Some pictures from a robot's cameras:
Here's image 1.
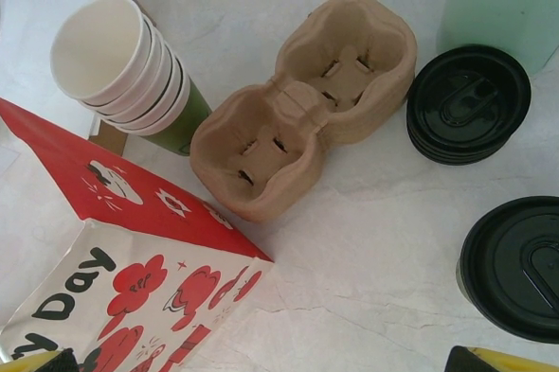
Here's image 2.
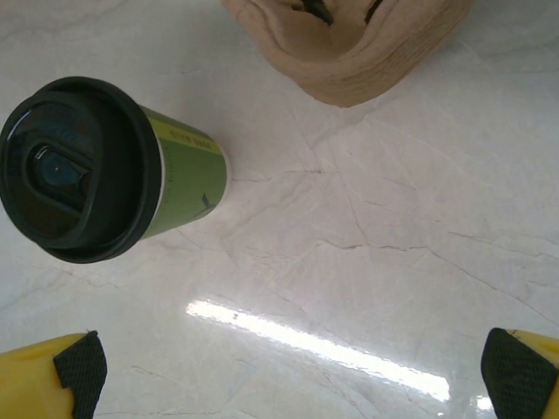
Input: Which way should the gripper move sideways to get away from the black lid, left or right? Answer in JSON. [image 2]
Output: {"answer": "right"}
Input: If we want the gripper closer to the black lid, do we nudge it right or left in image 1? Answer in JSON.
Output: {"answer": "right"}
